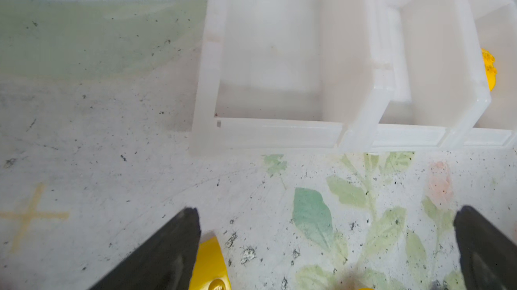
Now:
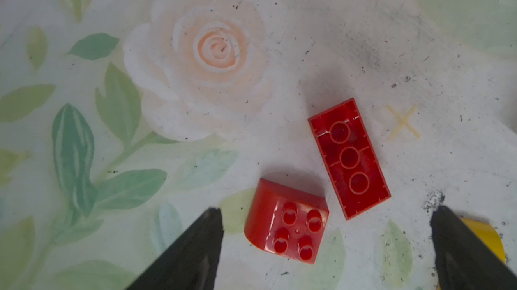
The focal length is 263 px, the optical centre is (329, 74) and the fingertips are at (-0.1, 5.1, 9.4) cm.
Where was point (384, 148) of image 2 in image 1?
[11, 267]
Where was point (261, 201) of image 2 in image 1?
out of view
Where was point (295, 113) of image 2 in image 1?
out of view
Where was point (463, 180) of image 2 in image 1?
[160, 217]
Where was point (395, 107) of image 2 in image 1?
[5, 208]
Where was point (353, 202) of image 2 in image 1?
out of view
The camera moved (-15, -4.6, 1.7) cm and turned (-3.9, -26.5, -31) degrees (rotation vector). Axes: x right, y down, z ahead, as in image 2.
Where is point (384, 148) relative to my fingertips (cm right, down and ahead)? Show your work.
In image 1: (11, 267)
Lens distortion: small
With the camera's turn undone = (11, 267) rotated by (3.9, 26.5, 31) degrees = (186, 86)
Disparity in x = 186 − 384 = -198 px
Pixels from centre = 186 − 329 = -143 px
Depth = (focal length × move right − pixels from centre × move ahead) / disparity = (263 × (-15) − (-143) × 1.7) / (-198) = (-3945 − (-243.1)) / (-198) = -3701.9 / (-198) = 18.7 cm
Right of the camera ≈ 4.0 cm
Down from the camera ≈ 4.9 cm
Offset = (right, down, depth) − fingertips = (4.0, 4.9, 18.7) − (-0.1, 5.1, 9.4) = (4.1, -0.2, 9.3) cm
If I closed now, would that point be between the fingertips? no
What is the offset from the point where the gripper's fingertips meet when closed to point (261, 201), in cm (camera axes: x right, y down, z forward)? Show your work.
In image 1: out of view, so can't triangulate
Depth by eye ≈ 16.6 cm
Right of the camera ≈ -4.3 cm
Down from the camera ≈ 7.5 cm
Offset = (right, down, depth) − fingertips = (-4.3, 7.5, 16.6) − (-0.1, 5.1, 9.4) = (-4.2, 2.4, 7.2) cm
If I closed now, would that point be between the fingertips? no
